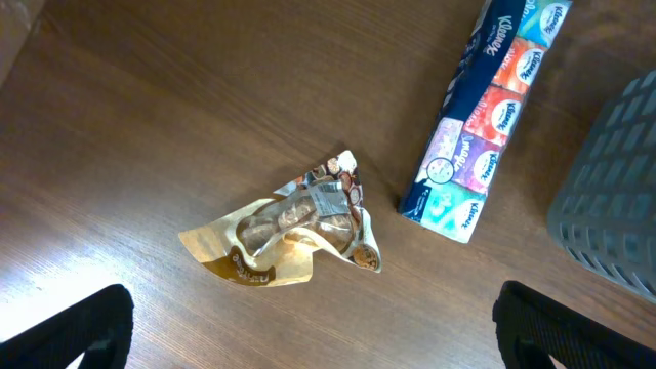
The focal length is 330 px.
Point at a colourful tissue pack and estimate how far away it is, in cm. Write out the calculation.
Position in the image: (518, 24)
Edge pixels: (447, 92), (516, 122)
Span in the image = sqrt((516 - 447)^2 + (122 - 92)^2) = 75 px
Physical span: about 7.5 cm
Distance = focal length * physical span / span in the image = 330 * 7.5 / 75 = 33.0 cm
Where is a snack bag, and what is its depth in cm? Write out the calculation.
Position in the image: (256, 245)
Edge pixels: (227, 278), (364, 210)
Span in the image = sqrt((364 - 227)^2 + (278 - 210)^2) = 153 px
Physical span: about 16.2 cm
Distance = focal length * physical span / span in the image = 330 * 16.2 / 153 = 34.9 cm
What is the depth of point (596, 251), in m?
0.29
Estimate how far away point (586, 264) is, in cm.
32.4
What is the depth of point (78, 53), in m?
0.42
